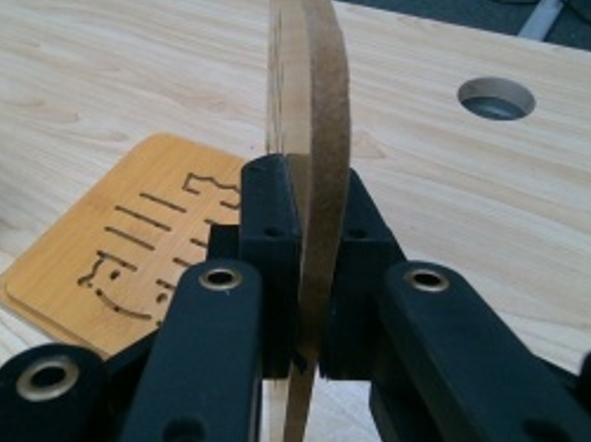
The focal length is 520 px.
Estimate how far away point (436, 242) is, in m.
0.273
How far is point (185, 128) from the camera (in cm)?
36.1
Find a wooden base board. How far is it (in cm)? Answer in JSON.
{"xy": [88, 284], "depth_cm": 26.6}
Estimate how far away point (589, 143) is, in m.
0.314
